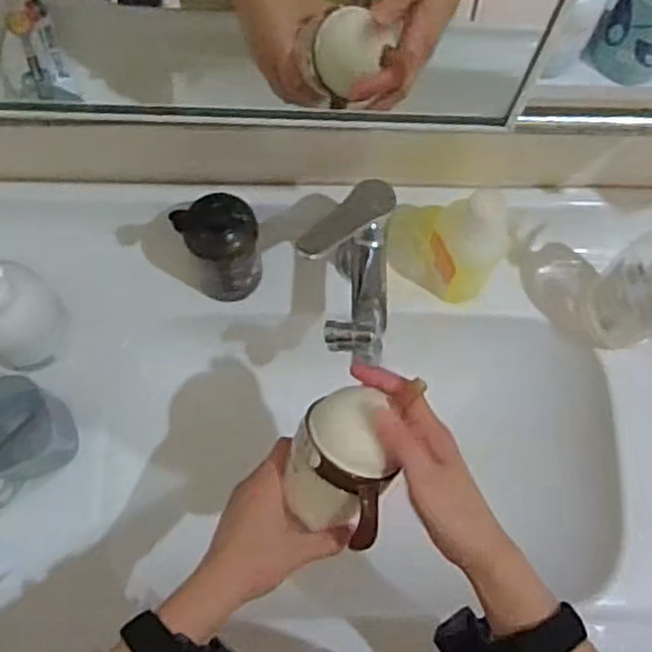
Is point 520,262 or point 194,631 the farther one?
point 520,262

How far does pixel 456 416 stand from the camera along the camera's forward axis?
0.727 meters

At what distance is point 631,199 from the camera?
0.750 meters

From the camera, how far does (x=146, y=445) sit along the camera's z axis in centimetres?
70.6

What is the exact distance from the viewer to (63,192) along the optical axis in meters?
0.695

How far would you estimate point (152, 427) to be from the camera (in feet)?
2.333

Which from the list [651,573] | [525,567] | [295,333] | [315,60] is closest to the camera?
[525,567]

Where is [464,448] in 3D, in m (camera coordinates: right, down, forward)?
(0.143, 0.126, 0.725)

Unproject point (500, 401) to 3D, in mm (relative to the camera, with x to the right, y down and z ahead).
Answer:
(178, 77, 719)

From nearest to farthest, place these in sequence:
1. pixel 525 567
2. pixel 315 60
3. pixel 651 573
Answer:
pixel 525 567
pixel 315 60
pixel 651 573

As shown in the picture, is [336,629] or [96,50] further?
[96,50]

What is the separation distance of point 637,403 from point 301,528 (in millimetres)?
383

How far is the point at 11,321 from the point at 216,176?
0.225 m

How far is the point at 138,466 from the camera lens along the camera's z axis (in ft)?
2.284

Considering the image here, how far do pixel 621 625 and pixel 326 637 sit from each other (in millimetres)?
285

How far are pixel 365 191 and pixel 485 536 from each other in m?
0.287

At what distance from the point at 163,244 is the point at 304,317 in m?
0.172

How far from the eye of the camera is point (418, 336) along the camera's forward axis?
72.7 centimetres

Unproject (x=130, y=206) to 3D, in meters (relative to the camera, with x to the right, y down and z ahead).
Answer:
(-0.197, -0.119, 0.717)

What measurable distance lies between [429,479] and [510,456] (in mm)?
281

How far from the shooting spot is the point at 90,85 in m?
0.807

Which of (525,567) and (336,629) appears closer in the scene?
(525,567)

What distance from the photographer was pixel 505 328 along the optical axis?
0.715m
